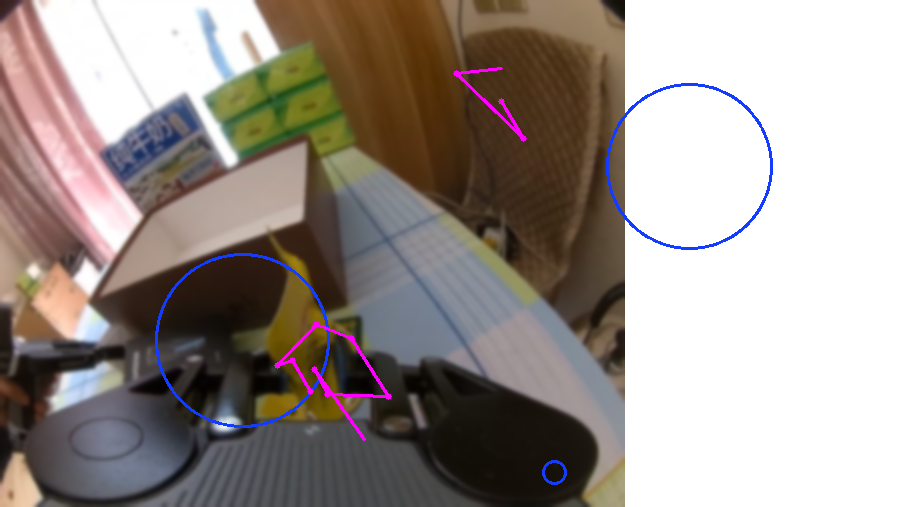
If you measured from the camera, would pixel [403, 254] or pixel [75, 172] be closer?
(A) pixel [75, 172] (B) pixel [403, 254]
(B) pixel [403, 254]
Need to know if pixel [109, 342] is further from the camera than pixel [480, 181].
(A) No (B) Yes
(A) No
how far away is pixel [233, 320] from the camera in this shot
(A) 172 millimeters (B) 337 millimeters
(B) 337 millimeters
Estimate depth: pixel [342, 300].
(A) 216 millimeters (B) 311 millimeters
(B) 311 millimeters
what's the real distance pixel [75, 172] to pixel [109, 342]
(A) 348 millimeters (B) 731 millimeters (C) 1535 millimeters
(C) 1535 millimeters
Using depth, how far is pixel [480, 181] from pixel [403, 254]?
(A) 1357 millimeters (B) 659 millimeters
(B) 659 millimeters
